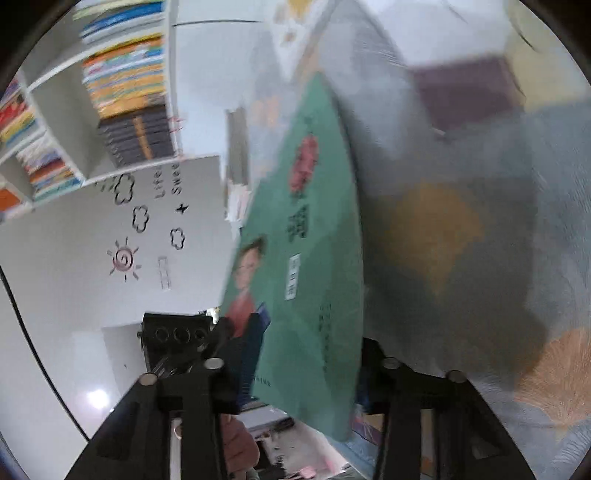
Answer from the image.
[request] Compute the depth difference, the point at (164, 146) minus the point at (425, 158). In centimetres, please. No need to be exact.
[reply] Behind the point at (425, 158), at a greater camera distance, sits the point at (164, 146), by 50 centimeters.
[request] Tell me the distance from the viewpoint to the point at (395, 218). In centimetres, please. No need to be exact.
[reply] In camera coordinates, the point at (395, 218) has a depth of 10 centimeters.
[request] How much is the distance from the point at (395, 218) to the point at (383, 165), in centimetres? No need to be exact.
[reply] The real-world distance between the point at (395, 218) and the point at (383, 165) is approximately 3 centimeters.
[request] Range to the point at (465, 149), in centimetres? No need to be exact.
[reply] From where the picture was taken, the point at (465, 149) is about 6 centimeters away.
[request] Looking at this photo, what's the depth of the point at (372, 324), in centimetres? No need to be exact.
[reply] The depth of the point at (372, 324) is 13 centimeters.
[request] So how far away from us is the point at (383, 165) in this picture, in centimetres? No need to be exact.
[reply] In this image, the depth of the point at (383, 165) is roughly 10 centimeters.
